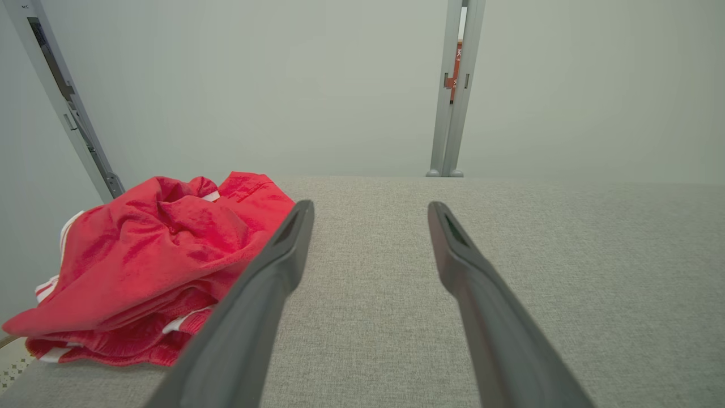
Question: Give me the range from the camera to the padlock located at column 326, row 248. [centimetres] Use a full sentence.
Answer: I can't spot any padlock.

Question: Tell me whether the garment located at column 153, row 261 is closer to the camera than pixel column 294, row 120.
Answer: yes

